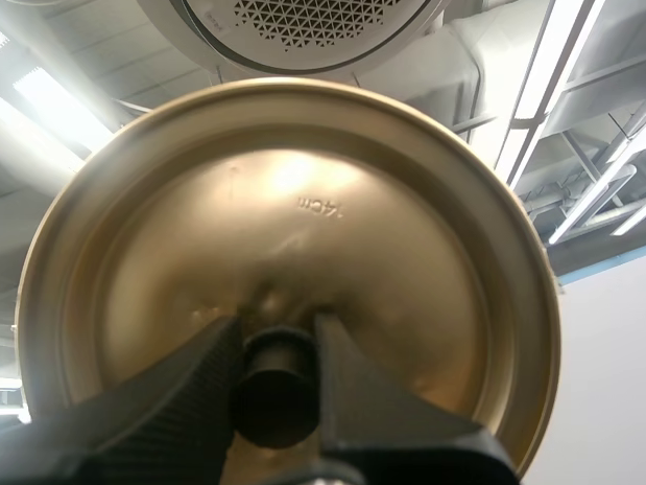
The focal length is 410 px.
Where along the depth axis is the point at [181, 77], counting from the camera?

209 cm, roughly.

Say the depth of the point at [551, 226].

Approximately 359 cm.

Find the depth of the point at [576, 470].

42 cm or so.

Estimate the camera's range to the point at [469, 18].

I'd estimate 179 cm.

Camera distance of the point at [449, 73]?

I'd estimate 184 cm.

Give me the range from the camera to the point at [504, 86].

I'd estimate 187 cm.

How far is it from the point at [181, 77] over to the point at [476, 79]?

Roughly 147 cm in a straight line.

